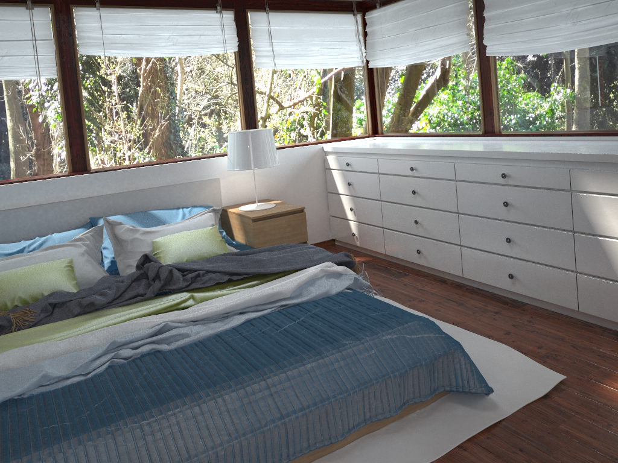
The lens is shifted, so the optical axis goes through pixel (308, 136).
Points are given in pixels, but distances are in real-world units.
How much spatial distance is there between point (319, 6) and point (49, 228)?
9.43 feet

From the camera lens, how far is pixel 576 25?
320 cm

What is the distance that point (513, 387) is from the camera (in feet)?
7.04

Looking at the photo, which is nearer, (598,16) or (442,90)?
(598,16)

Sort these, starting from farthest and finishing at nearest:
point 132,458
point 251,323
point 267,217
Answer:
point 267,217 > point 251,323 > point 132,458

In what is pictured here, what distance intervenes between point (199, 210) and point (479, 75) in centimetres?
233

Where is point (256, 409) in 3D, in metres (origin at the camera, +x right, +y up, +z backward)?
(-0.17, -0.90, -1.74)

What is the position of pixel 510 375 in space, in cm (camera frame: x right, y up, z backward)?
(85, -102, -223)

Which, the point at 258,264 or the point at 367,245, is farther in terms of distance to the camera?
the point at 367,245

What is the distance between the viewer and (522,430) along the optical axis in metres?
1.89

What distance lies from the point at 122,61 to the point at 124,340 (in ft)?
7.87

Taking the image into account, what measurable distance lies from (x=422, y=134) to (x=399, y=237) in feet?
3.41

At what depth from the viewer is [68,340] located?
212 centimetres

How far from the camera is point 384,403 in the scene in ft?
6.32

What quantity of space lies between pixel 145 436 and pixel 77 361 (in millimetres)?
516

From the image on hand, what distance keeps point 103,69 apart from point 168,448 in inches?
114

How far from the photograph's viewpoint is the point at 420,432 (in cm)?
192

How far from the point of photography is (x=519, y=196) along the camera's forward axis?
9.69ft

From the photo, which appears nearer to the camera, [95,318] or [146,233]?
[95,318]

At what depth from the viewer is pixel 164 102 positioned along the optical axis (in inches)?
161

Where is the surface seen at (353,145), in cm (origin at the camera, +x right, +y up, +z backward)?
(38, -8, -447)

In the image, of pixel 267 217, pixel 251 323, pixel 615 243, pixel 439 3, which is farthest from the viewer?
pixel 439 3

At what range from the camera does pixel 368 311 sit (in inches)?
91.8
